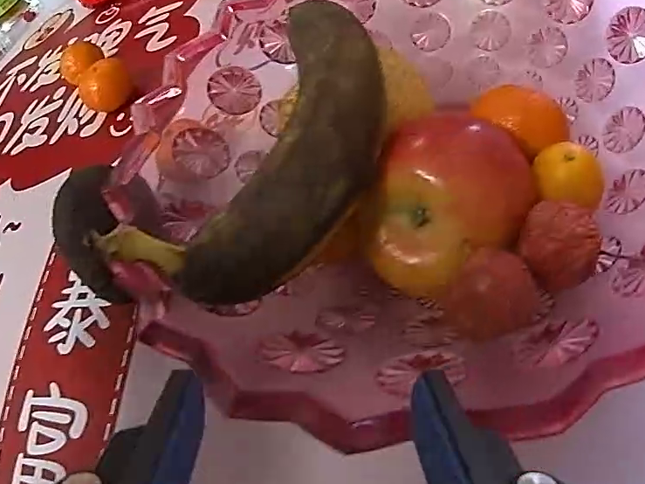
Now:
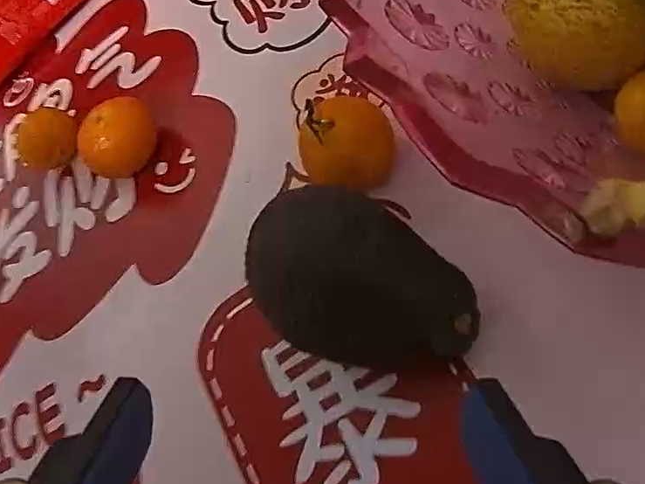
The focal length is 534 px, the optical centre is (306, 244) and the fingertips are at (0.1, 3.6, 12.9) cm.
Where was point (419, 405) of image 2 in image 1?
[109, 324]
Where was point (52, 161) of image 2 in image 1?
[74, 81]
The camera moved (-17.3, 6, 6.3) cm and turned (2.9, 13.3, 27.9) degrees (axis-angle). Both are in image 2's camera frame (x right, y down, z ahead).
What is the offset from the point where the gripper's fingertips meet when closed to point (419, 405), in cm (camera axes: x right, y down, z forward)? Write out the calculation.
Match in image 1: (109, 324)
Lens distortion: small
Corrected for the turn = (109, 324) rotated by (-2.9, -13.3, -27.9) degrees = (32, 487)
Parallax in x = 32 - 419 = -387 px
Pixels from centre = 32 - 306 = -274 px
Depth = (focal length * move right - pixels from centre * move ahead) / parallax = (534 * (-17.3) - (-274) * 6.3) / (-387) = (-9238.2 - (-1726.2)) / (-387) = -7512 / (-387) = 19.4 cm
Right of the camera ~ 4.3 cm
Down from the camera ~ 6.1 cm
Offset = (right, down, depth) - fingertips = (4.3, 6.1, 19.4) - (0.1, 3.6, 12.9) = (4.2, 2.5, 6.5) cm
Between the fingers? no
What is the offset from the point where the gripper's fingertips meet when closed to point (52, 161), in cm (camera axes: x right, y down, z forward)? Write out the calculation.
Match in image 1: (74, 81)
Lens distortion: too large to triangulate
Depth by eye ~ 30.0 cm
Right of the camera ~ -15.6 cm
Down from the camera ~ -5.1 cm
Offset = (right, down, depth) - fingertips = (-15.6, -5.1, 30.0) - (0.1, 3.6, 12.9) = (-15.7, -8.7, 17.1) cm
Between the fingers? no
